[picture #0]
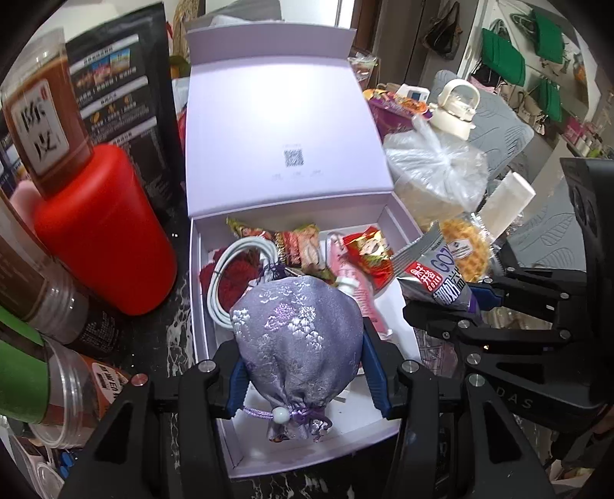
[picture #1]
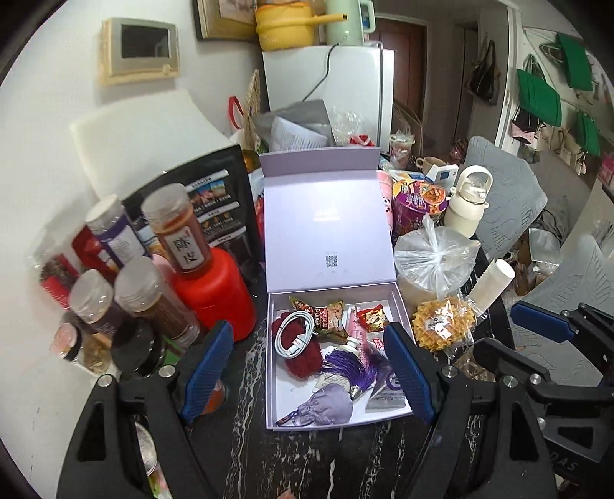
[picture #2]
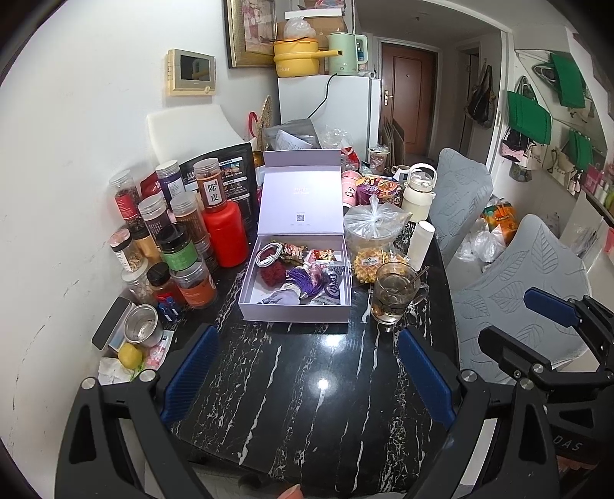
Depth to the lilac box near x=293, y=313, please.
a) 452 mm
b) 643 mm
a
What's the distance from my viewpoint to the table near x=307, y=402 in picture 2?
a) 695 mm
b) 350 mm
b
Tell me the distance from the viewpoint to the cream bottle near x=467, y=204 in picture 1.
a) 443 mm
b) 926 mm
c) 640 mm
a
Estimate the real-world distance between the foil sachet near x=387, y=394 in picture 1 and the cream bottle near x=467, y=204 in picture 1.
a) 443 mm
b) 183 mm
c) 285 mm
a
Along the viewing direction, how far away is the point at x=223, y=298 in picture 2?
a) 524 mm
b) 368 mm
a
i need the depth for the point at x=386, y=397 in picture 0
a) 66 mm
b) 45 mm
a
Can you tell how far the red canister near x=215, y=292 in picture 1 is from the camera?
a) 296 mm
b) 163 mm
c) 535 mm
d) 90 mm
a
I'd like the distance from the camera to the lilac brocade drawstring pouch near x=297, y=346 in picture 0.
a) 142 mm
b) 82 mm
b
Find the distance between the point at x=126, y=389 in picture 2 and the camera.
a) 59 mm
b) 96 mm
a
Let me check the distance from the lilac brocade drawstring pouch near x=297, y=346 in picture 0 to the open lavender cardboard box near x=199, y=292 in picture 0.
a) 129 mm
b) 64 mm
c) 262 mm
a
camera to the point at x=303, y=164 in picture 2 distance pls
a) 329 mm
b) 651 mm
b
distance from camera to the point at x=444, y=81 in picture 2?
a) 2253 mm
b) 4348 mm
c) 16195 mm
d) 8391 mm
a
